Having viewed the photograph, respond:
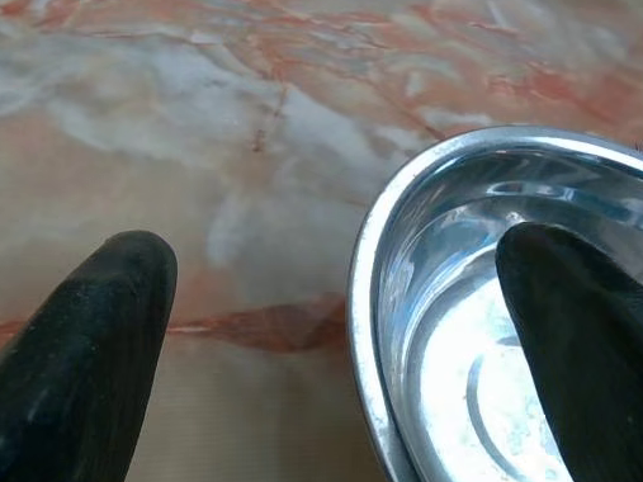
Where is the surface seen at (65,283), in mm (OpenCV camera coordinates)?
(-39, 6, 76)

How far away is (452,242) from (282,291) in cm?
5.5

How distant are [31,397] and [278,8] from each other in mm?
246

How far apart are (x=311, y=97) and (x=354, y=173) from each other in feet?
0.152

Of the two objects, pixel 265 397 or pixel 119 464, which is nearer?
pixel 119 464

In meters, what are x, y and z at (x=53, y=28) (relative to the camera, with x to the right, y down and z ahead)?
(-0.114, -0.091, 0.213)

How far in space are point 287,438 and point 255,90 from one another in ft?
0.470

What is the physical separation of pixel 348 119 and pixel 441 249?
8.4 cm

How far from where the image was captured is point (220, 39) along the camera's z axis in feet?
0.763

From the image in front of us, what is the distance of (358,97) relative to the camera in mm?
231

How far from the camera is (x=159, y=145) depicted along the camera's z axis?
0.613ft

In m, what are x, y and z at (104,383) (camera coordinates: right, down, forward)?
(-0.028, 0.019, 0.066)

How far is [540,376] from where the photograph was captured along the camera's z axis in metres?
0.088

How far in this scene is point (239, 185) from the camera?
184mm

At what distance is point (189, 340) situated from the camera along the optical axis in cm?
14.5

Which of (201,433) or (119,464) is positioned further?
(201,433)

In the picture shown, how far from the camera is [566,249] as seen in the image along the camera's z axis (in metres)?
0.090

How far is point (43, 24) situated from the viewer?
0.698 ft

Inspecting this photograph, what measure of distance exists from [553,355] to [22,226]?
150mm

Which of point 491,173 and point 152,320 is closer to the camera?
point 152,320

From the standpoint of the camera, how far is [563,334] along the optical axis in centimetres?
8.1

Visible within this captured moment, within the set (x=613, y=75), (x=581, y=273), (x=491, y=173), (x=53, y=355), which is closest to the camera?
(x=53, y=355)

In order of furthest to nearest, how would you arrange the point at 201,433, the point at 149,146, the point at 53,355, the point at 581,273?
the point at 149,146 → the point at 201,433 → the point at 581,273 → the point at 53,355
